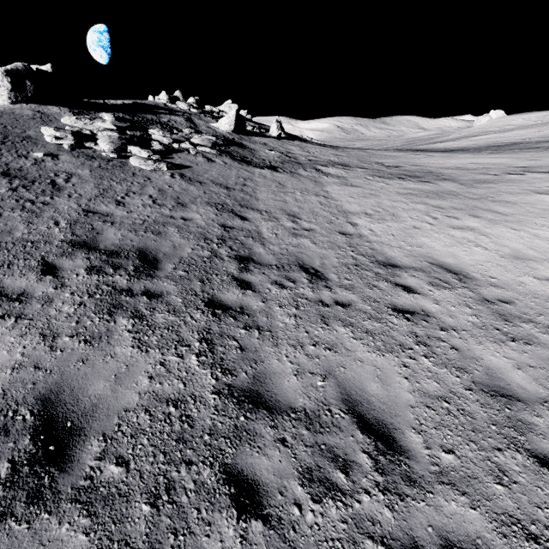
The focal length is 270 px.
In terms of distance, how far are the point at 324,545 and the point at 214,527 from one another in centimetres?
114

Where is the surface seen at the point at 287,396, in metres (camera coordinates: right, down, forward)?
(0.20, 1.88, 4.21)

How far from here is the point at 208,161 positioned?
15.7 m

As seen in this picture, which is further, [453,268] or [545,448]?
[453,268]

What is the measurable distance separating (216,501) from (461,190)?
16.3 m

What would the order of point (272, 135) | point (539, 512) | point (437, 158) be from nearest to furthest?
point (539, 512)
point (437, 158)
point (272, 135)

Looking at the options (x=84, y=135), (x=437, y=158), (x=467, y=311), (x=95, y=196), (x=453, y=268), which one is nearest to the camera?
(x=467, y=311)

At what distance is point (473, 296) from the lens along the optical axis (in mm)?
6848

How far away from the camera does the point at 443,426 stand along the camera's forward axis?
4.01 meters

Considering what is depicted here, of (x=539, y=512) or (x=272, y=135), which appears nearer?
(x=539, y=512)

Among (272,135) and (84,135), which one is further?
(272,135)

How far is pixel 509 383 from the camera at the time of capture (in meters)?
4.75

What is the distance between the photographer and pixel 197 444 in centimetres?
347

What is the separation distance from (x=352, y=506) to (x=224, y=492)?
145cm

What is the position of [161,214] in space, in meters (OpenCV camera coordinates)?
(-3.76, -1.99, 9.16)

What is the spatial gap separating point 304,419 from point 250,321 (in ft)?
7.02

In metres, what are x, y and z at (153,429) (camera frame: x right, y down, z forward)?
(-1.57, 2.00, 3.55)

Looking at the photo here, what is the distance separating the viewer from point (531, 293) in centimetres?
701

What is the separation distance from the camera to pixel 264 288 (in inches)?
257

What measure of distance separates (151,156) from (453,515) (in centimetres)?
1658

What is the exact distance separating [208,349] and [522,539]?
452cm

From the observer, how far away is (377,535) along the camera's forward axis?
2.91 meters

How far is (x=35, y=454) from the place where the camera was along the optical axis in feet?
10.3
